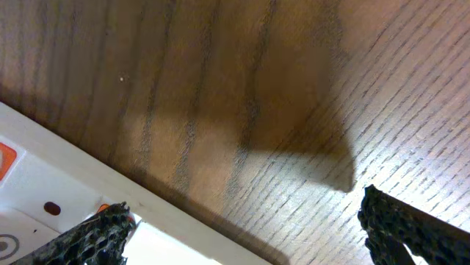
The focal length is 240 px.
Compared with the fingertips, the socket @ [66, 195] sits off to the side by 68 millimeters left.
In the wrist view, the vertical jog that puts the tool tip in line with the socket @ [66, 195] is 7 millimeters up.
